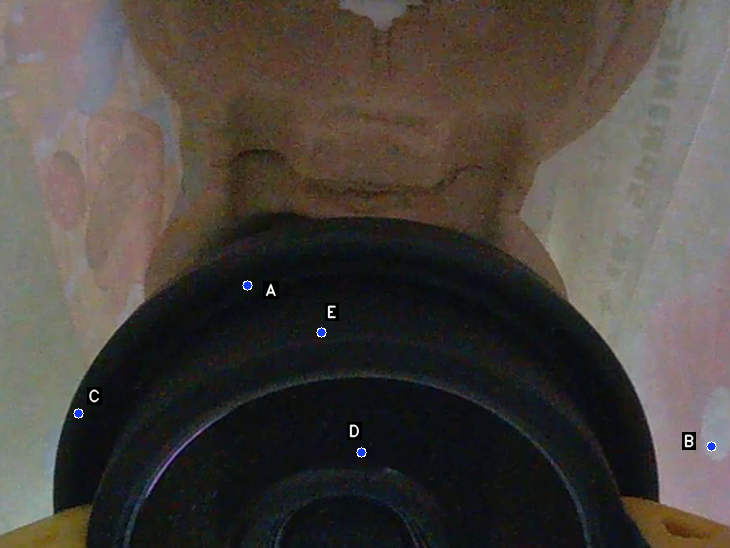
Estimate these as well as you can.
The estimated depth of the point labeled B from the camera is 22.1 centimeters.
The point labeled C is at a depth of 8.9 centimeters.
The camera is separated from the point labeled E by 7.4 centimeters.
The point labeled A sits 8.8 centimeters from the camera.
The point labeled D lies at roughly 7.8 centimeters from the camera.
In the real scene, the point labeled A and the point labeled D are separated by 2.8 centimeters, point to point.
